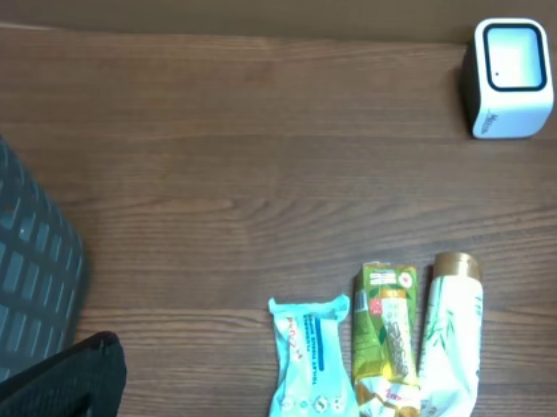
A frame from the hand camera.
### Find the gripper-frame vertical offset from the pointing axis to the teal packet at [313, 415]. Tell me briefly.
Go 9.8 in down.

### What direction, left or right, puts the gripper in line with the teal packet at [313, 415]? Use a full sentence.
The side of the gripper that the teal packet at [313, 415] is on is the left.

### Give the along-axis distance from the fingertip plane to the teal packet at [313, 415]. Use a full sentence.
The approach depth from the fingertips to the teal packet at [313, 415] is about 7.0 in.

